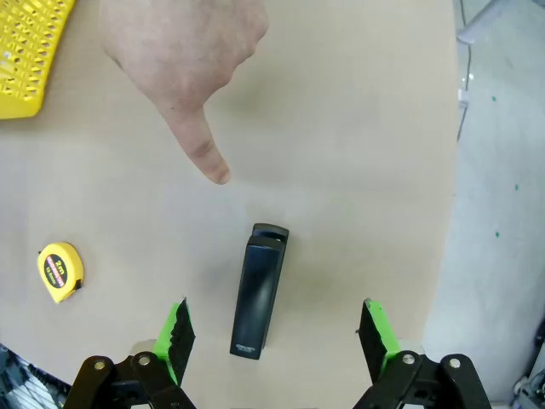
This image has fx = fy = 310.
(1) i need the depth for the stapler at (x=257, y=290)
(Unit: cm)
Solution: 23.5 centimetres.
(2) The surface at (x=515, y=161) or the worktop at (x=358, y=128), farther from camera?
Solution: The surface at (x=515, y=161).
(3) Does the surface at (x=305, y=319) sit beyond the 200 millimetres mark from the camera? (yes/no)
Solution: Yes.
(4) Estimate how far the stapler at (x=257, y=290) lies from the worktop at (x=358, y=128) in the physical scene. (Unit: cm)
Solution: 16.9 centimetres.
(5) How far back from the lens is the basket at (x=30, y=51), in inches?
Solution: 9.2 inches.
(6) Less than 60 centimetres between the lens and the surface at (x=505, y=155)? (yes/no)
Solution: No.
